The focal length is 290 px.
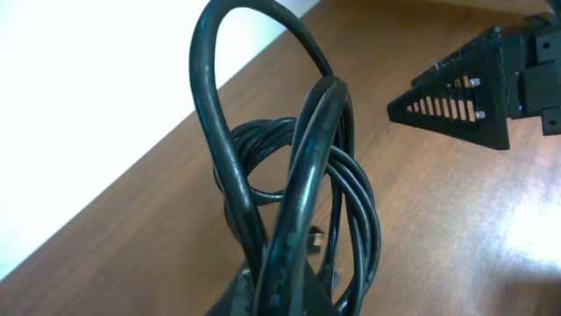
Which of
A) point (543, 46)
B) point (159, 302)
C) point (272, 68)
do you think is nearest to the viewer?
point (543, 46)

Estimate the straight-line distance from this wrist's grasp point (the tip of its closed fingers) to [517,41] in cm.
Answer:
17.3

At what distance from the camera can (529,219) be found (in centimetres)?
41.1

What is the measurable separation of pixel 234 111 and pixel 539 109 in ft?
1.865

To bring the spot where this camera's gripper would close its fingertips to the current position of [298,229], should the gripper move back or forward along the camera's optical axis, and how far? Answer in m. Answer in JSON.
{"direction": "back", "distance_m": 0.029}

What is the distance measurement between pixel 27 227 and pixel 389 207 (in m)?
0.650

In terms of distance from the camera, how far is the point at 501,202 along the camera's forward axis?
1.416 feet

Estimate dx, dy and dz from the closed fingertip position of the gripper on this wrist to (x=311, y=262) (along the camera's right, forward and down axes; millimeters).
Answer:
(46, 327, 121)

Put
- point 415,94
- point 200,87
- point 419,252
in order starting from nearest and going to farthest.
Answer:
point 200,87
point 415,94
point 419,252

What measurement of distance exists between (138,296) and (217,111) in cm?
48.9

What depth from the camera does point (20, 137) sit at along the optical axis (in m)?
0.457

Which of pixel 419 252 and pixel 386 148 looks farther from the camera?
pixel 386 148

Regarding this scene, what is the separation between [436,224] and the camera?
431mm

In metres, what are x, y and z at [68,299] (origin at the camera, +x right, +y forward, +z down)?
(-0.359, 0.475, 0.239)

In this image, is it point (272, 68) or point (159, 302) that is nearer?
point (159, 302)

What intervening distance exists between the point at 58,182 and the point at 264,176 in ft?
1.265

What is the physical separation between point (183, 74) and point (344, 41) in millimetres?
412

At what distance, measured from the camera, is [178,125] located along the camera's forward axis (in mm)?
671

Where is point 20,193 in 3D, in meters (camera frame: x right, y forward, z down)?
(-0.453, 0.489, 0.061)

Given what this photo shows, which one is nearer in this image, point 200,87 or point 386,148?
point 200,87

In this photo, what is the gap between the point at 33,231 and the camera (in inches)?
20.91

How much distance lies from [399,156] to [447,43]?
351mm

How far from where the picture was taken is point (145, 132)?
0.622 m

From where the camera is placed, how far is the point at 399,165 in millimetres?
501

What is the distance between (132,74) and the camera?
21.58 inches

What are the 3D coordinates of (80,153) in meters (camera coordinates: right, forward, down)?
(-0.382, 0.535, -0.010)

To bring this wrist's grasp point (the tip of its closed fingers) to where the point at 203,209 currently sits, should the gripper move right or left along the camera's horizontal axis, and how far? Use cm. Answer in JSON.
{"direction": "left", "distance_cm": 14.3}
